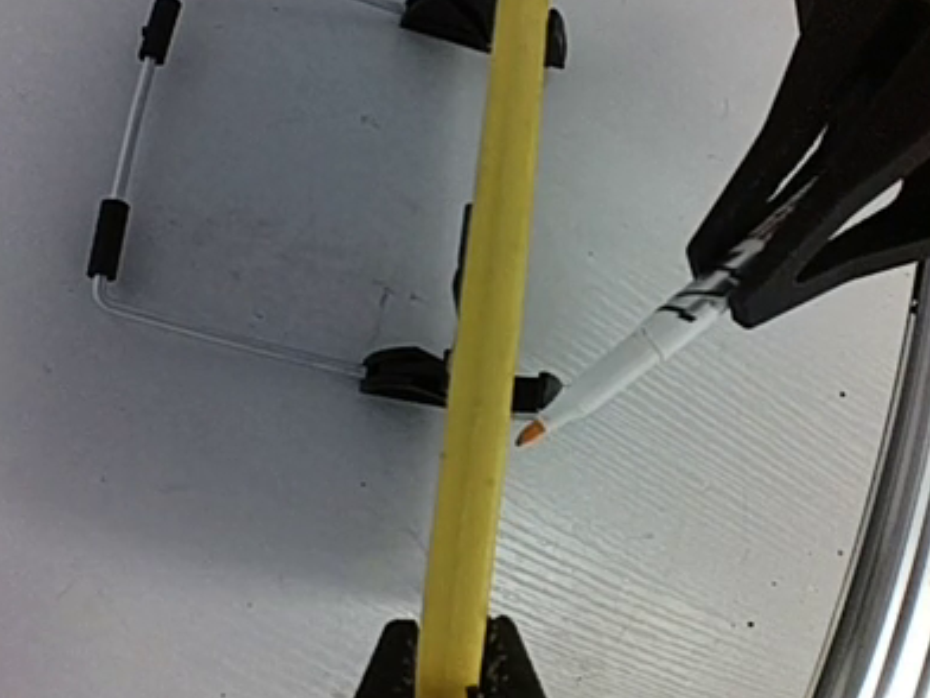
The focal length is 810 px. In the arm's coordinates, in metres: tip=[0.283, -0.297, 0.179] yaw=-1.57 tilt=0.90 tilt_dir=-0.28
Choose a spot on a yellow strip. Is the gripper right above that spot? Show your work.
Yellow strip: at (463, 544)
Going straight down, the gripper lands at: (284, 590)
Offset right in the picture ≈ -0.012 m, ignoring height (the point only appears right of the landing spot because of the viewpoint)
Offset up in the picture ≈ 0.012 m
Picture right, in the arm's axes = (cos(yaw), sin(yaw)) = (cos(-1.57), sin(-1.57)) = (0.001, -1.000)
Picture up, in the arm's axes = (-sin(yaw), cos(yaw)) = (1.000, 0.001)
Move = offset right × picture right + offset up × picture up = -0.012 × (0.001, -1.000) + 0.012 × (1.000, 0.001) = (0.012, 0.012) m
New position = tip + move = (0.283, -0.297) + (0.012, 0.012) = (0.295, -0.285) m
Length of the move = √(0.012² + 0.012²) = 0.017 m
Lined up (within 0.02 m)? 0.017 < 0.02, so yes
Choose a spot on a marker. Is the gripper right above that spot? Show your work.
Marker: at (696, 307)
Going straight down, the gripper lands at: (284, 590)
Offset right in the picture ≈ 0.067 m
Offset up in the picture ≈ 0.063 m
Picture right, in the arm's axes = (cos(yaw), sin(yaw)) = (cos(-1.57), sin(-1.57)) = (0.001, -1.000)
Picture up, in the arm's axes = (-sin(yaw), cos(yaw)) = (1.000, 0.001)
Move = offset right × picture right + offset up × picture up = 0.067 × (0.001, -1.000) + 0.063 × (1.000, 0.001) = (0.063, -0.067) m
New position = tip + move = (0.283, -0.297) + (0.063, -0.067) = (0.346, -0.364) m
Length of the move = √(0.063² + (-0.067)²) = 0.092 m
Lined up (within 0.02 m)? 0.092 ≥ 0.02, so no
